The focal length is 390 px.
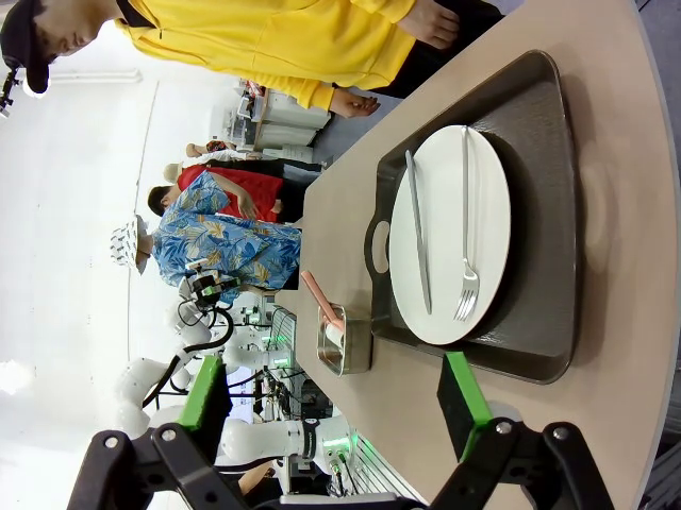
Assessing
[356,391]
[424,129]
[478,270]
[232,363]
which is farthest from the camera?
[232,363]

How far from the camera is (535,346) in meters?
0.309

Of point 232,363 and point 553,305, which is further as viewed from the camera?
point 232,363

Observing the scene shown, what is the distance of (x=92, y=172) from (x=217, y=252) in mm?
3569

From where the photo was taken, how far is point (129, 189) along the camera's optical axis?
13.699 feet

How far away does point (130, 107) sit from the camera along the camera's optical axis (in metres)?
4.135

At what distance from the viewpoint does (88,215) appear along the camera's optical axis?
157.65 inches

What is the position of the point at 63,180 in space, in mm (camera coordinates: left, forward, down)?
(3523, 3865, -1008)

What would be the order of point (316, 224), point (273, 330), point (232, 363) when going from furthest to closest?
point (273, 330)
point (232, 363)
point (316, 224)

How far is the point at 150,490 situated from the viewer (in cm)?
8.6

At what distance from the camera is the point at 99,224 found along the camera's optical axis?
4058 mm

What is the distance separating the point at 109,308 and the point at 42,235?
4.331 feet

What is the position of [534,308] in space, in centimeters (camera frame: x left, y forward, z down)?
(-17.3, 31.6, 4.4)

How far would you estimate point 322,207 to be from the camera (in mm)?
1065

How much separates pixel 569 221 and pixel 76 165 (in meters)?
5.220

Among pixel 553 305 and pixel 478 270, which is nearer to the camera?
pixel 553 305

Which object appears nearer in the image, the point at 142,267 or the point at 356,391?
the point at 356,391

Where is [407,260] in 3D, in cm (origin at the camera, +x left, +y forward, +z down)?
(-8.8, 52.5, 0.1)

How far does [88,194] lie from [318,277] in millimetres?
4360

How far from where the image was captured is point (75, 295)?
12.941 ft

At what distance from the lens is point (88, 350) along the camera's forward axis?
3.990 m

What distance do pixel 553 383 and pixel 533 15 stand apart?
14.45 inches

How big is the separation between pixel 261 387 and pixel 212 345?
1.808 m
